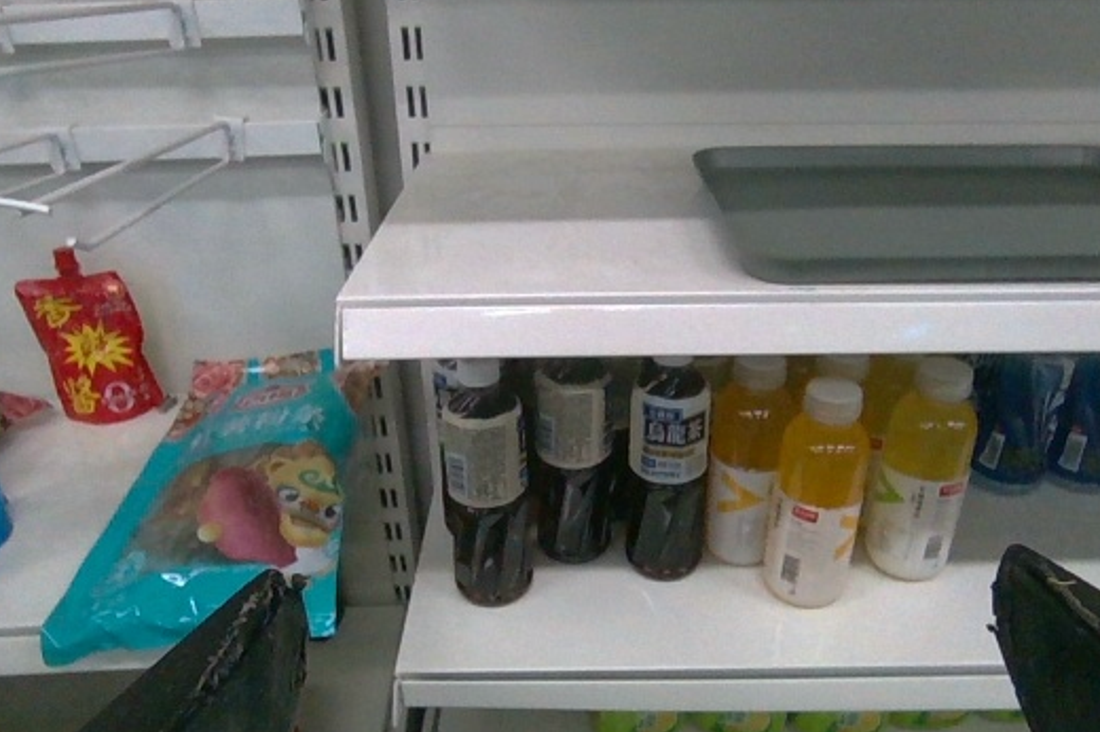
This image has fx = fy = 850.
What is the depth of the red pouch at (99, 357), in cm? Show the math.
Physical size: about 17.4 cm
Opposite edges: (55, 250), (125, 420)
Size in pixels = sqrt((125 - 55)^2 + (420 - 250)^2) = 184 px
Distance = focal length * physical size / size in pixels = 850 * 17.4 / 184 = 80.4 cm
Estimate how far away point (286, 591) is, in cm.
9.6
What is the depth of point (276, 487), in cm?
66.9
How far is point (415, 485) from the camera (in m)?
0.989
